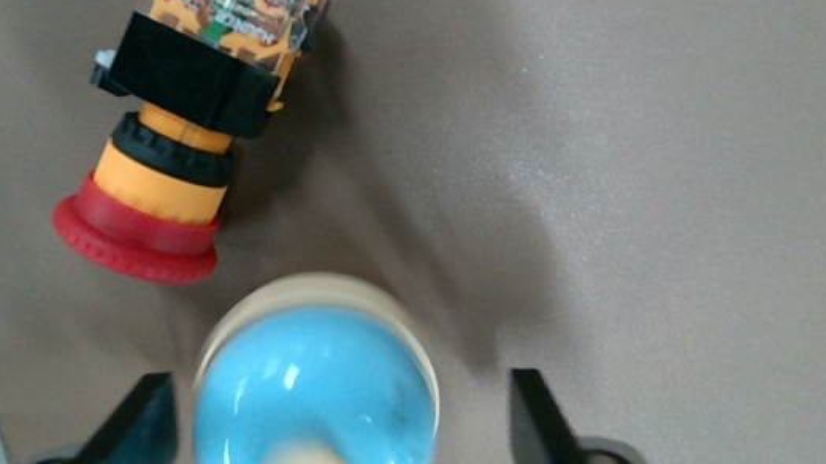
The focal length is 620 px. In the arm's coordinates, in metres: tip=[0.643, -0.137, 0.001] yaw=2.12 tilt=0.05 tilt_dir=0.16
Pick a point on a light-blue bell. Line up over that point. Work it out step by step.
Light-blue bell: at (316, 414)
Where the gripper would land: (342, 385)
Offset right in the picture ~ -0.003 m
Offset up in the picture ~ 0.010 m (measured in the arm's xy plane; from this camera angle, the point appears below the landing spot)
Picture right, in the arm's axes = (cos(yaw), sin(yaw)) = (cos(2.12), sin(2.12)) = (-0.522, 0.853)
Picture up, in the arm's axes = (-sin(yaw), cos(yaw)) = (-0.853, -0.522)
Move = offset right * picture right + offset up * picture up = -0.003 * (-0.522, 0.853) + 0.010 * (-0.853, -0.522) = (-0.007, -0.008) m
Goal = tip + move = (0.643, -0.137) + (-0.007, -0.008) = (0.636, -0.145) m
Distance to move = sqrt((-0.007)**2 + (-0.008)**2) = 0.011 m
Lined up already (within 0.02 m)? 0.011 < 0.02, so yes
